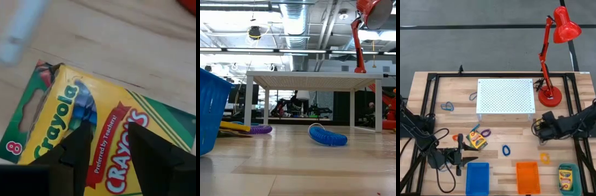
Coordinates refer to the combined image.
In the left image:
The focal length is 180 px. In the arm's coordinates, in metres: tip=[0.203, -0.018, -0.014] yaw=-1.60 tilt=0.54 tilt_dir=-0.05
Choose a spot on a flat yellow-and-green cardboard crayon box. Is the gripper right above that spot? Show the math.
Flat yellow-and-green cardboard crayon box: at (98, 130)
Spot straight below the gripper: (110, 128)
Error right in the image ≈ -0.008 m
Error up in the image ≈ -0.002 m
Image right, in the arm's axes = (cos(yaw), sin(yaw)) = (cos(-1.60), sin(-1.60)) = (-0.029, -1.000)
Image up, in the arm's axes = (-sin(yaw), cos(yaw)) = (1.000, -0.029)
Move = error right · image right + error up · image up = -0.008 · (-0.029, -1.000) + (-0.002) · (1.000, -0.029) = (-0.002, 0.008) m
New position = tip + move = (0.203, -0.018) + (-0.002, 0.008) = (0.201, -0.010) m
Length of the move = √((-0.002)² + 0.008²) = 0.008 m
Lined up (within 0.02 m)? 0.008 < 0.02, so yes
